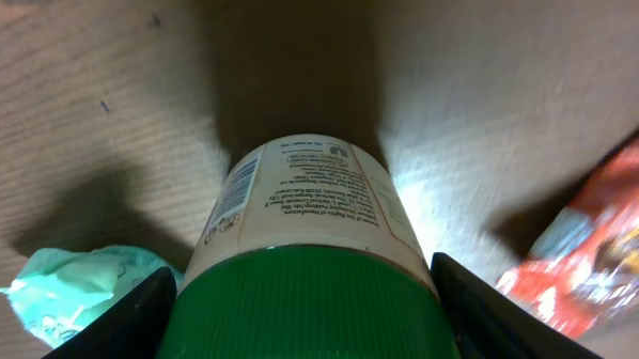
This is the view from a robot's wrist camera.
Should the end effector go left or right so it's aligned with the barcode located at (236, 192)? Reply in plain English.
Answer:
Compared with the jaws, the barcode located at (236, 192) is off to the left.
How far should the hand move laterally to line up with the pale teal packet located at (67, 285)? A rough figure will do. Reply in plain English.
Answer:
Lining my fingers up with the pale teal packet located at (67, 285) takes a sideways move of 8 centimeters to the left.
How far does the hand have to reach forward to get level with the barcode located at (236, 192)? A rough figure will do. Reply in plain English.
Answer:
Ignoring sideways offset, the barcode located at (236, 192) is ahead of the fingertips along the tool axis by 1 centimeter.
